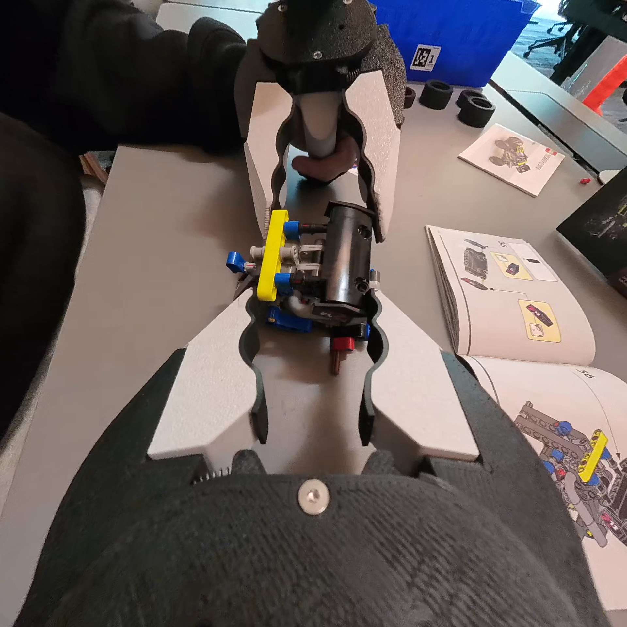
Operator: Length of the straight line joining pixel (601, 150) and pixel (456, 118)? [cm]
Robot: Looks like 22.7cm.
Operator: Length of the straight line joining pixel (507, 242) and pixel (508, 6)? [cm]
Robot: Looks like 39.6cm.
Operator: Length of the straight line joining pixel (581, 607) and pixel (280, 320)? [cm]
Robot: Looks like 14.1cm.
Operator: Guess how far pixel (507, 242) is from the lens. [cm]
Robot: Looks like 25.9cm.
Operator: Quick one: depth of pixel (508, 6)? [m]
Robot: About 0.376m from the camera.
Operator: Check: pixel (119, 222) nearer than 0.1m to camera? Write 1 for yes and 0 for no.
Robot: 0
